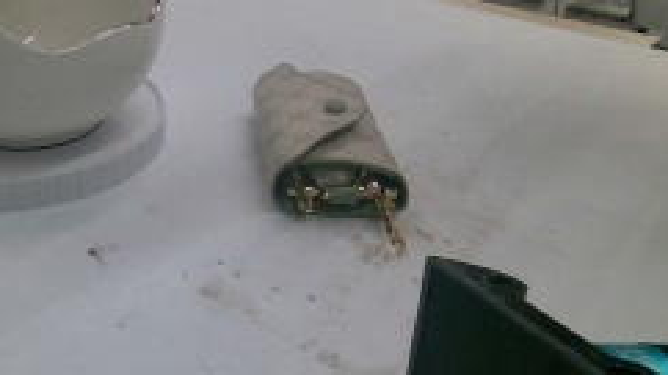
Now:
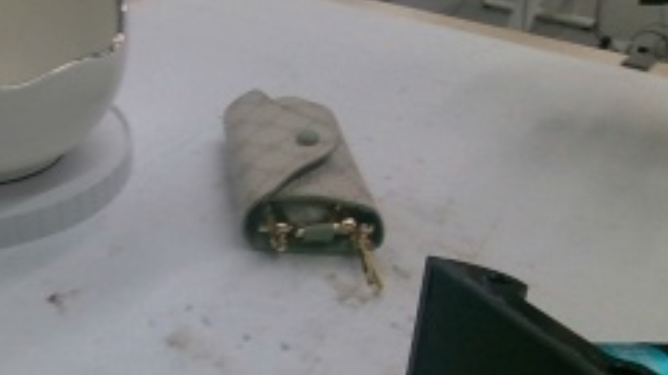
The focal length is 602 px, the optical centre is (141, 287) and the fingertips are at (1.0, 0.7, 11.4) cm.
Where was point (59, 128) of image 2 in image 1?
[98, 94]
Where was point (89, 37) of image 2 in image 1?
[128, 9]
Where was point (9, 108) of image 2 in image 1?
[54, 73]
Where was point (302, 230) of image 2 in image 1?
[329, 193]
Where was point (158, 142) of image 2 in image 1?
[190, 115]
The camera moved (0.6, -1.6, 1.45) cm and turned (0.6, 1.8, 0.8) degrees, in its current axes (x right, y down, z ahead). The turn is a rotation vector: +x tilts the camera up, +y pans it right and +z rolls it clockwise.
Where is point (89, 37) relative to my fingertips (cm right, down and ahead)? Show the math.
Same point in image 1: (128, 9)
Lens distortion: small
Corrected for the turn = (128, 9) rotated by (-0.6, -1.8, -0.8) degrees = (105, 17)
Disparity in y = 17 − 37 = -20 px
Pixels from centre = 17 − 287 = -270 px
Depth = (focal length × move down − pixels from centre × move ahead) ÷ disparity = (602 × (-1.6) − (-270) × 1.45) ÷ (-20) = (-963.2 − (-391.5)) ÷ (-20) = -571.7 ÷ (-20) = 28.6 cm
Right of the camera = (x − centre x) × depth ÷ focal length = (89 − 141) × 28.6 ÷ 602 = -2.5 cm
Down from the camera = (y − centre y) × depth ÷ focal length = (37 − 287) × 28.6 ÷ 602 = -11.9 cm
Offset = (right, down, depth) − fingertips = (-2.5, -11.9, 28.6) − (1.0, 0.7, 11.4) = (-3.5, -12.6, 17.2) cm
Between the fingers? no
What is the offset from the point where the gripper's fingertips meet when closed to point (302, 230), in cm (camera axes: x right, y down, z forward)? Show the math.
Same point in image 1: (329, 193)
Lens distortion: small
Corrected for the turn = (329, 193) rotated by (-0.6, -1.8, -0.8) degrees = (307, 198)
Disparity in y = 198 − 230 = -32 px
Pixels from centre = 198 − 287 = -89 px
Depth = (focal length × move down − pixels from centre × move ahead) ÷ disparity = (602 × (-1.6) − (-89) × 1.45) ÷ (-32) = (-963.2 − (-129.05)) ÷ (-32) = -834.15 ÷ (-32) = 26.1 cm
Right of the camera = (x − centre x) × depth ÷ focal length = (302 − 141) × 26.1 ÷ 602 = 7.0 cm
Down from the camera = (y − centre y) × depth ÷ focal length = (230 − 287) × 26.1 ÷ 602 = -2.5 cm
Offset = (right, down, depth) − fingertips = (7.0, -2.5, 26.1) − (1.0, 0.7, 11.4) = (6.0, -3.2, 14.7) cm
Between the fingers? no
